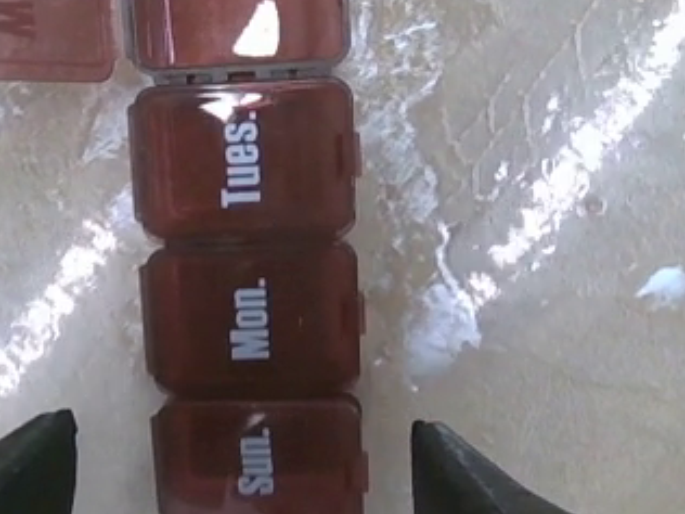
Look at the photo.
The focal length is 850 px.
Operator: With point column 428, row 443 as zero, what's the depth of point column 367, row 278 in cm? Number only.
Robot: 4.5
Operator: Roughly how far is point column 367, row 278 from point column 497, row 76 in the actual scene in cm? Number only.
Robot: 4.8
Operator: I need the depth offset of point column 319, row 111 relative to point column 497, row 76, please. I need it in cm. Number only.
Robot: -2.3
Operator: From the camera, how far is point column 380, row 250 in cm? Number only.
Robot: 17.5
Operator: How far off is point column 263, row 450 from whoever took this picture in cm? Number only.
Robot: 15.3
